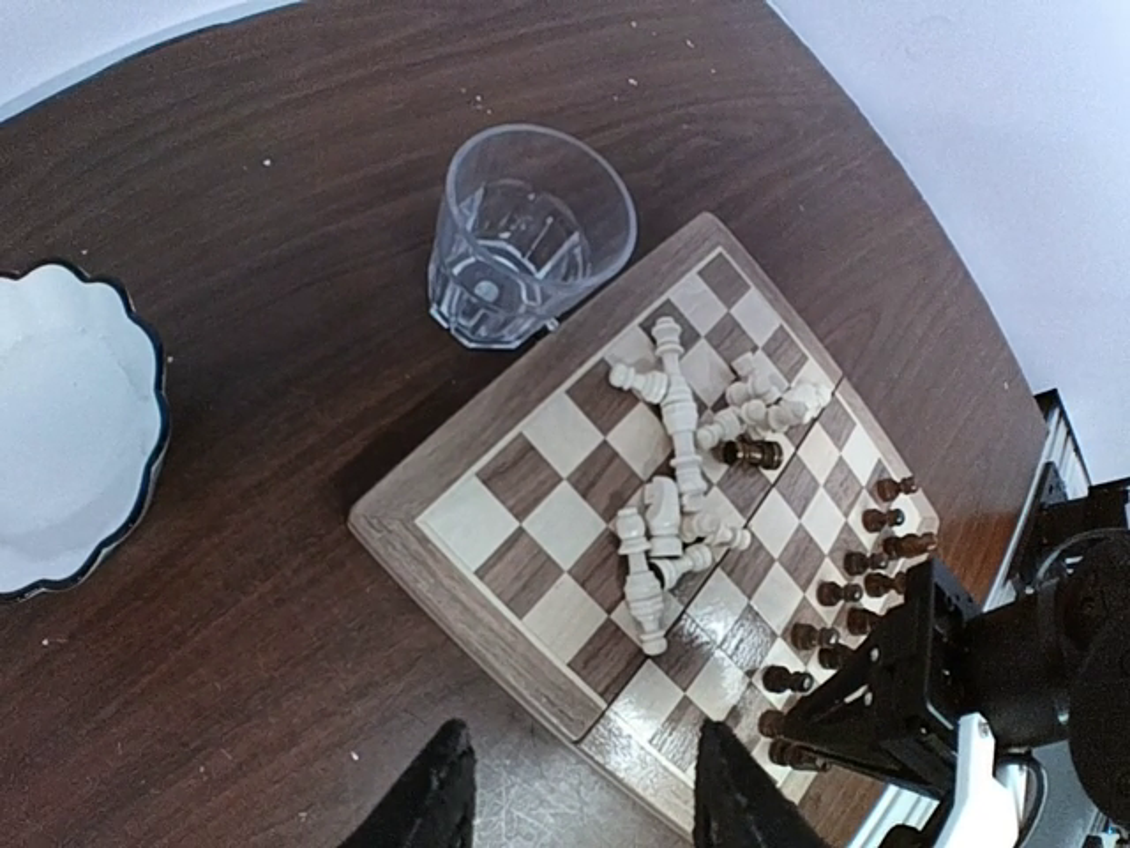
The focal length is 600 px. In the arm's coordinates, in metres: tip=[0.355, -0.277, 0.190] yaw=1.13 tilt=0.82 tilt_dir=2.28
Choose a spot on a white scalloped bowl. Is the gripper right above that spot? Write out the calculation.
White scalloped bowl: at (83, 410)
Where the gripper would land: (428, 669)
Offset right in the picture ~ -0.174 m
Offset up in the picture ~ 0.096 m
Picture right, in the arm's axes = (cos(yaw), sin(yaw)) = (cos(1.13), sin(1.13)) = (0.427, 0.904)
Picture up, in the arm's axes = (-sin(yaw), cos(yaw)) = (-0.904, 0.427)
Move = offset right * picture right + offset up * picture up = -0.174 * (0.427, 0.904) + 0.096 * (-0.904, 0.427) = (-0.161, -0.116) m
New position = tip + move = (0.355, -0.277) + (-0.161, -0.116) = (0.194, -0.393) m
Length of the move = sqrt((-0.161)**2 + (-0.116)**2) = 0.198 m
Lined up (within 0.02 m)? 0.198 >= 0.02, so no
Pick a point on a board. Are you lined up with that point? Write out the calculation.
Board: at (488, 522)
Where the gripper would land: (428, 669)
Offset right in the picture ~ 0.020 m
Offset up in the picture ~ 0.066 m
Picture right, in the arm's axes = (cos(yaw), sin(yaw)) = (cos(1.13), sin(1.13)) = (0.427, 0.904)
Picture up, in the arm's axes = (-sin(yaw), cos(yaw)) = (-0.904, 0.427)
Move = offset right * picture right + offset up * picture up = 0.020 * (0.427, 0.904) + 0.066 * (-0.904, 0.427) = (-0.051, 0.046) m
New position = tip + move = (0.355, -0.277) + (-0.051, 0.046) = (0.304, -0.231) m
Length of the move = sqrt((-0.051)**2 + 0.046**2) = 0.069 m
Lined up (within 0.02 m)? 0.069 >= 0.02, so no
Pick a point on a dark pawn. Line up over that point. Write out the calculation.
Dark pawn: at (783, 681)
Where the gripper would land: (428, 669)
Offset right in the picture ~ 0.178 m
Offset up in the picture ~ -0.011 m
Picture right, in the arm's axes = (cos(yaw), sin(yaw)) = (cos(1.13), sin(1.13)) = (0.427, 0.904)
Picture up, in the arm's axes = (-sin(yaw), cos(yaw)) = (-0.904, 0.427)
Move = offset right * picture right + offset up * picture up = 0.178 * (0.427, 0.904) + (-0.011) * (-0.904, 0.427) = (0.086, 0.156) m
New position = tip + move = (0.355, -0.277) + (0.086, 0.156) = (0.441, -0.121) m
Length of the move = sqrt(0.086**2 + 0.156**2) = 0.178 m
Lined up before moving (within 0.02 m)? 0.178 >= 0.02, so no
